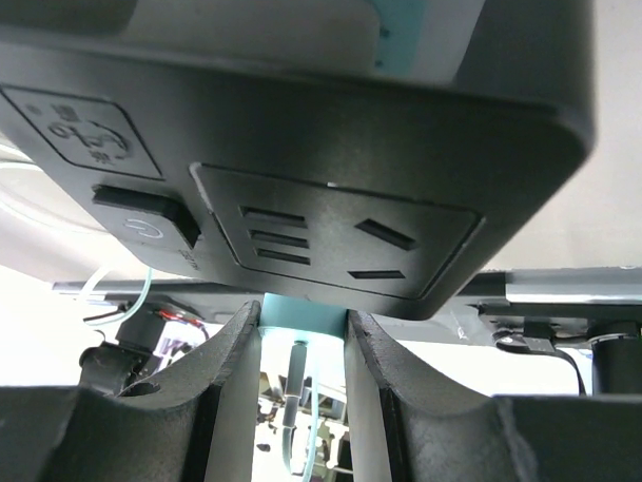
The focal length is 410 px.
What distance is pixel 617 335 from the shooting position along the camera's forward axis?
24.9cm

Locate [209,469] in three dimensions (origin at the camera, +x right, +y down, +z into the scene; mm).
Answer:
(-17, 34, 61)

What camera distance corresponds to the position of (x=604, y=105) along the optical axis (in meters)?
0.131

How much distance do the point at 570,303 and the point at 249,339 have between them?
0.803 feet

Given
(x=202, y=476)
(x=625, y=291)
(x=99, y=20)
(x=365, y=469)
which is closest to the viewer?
(x=99, y=20)

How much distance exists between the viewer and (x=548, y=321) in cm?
28.9

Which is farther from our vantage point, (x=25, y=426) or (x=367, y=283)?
(x=367, y=283)

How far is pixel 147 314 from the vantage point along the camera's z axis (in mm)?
610

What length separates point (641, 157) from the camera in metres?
0.147

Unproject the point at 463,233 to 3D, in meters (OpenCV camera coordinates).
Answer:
(0.016, -0.001, 0.046)

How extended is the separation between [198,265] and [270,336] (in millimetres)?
58

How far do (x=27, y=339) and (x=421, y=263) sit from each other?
93.8 cm

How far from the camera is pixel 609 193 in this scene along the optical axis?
16.8 centimetres

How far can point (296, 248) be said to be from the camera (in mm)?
58

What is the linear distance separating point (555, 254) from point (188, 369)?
20.7cm

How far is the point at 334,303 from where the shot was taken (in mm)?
79

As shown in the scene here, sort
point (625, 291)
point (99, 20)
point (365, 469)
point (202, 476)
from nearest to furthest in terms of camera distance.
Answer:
1. point (99, 20)
2. point (202, 476)
3. point (365, 469)
4. point (625, 291)

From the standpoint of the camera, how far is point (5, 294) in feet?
2.452

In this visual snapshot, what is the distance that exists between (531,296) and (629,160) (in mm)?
150

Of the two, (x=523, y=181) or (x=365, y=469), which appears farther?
(x=365, y=469)

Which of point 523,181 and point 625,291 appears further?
point 625,291

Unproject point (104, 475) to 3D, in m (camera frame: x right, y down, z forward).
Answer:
(-0.020, 0.022, 0.037)
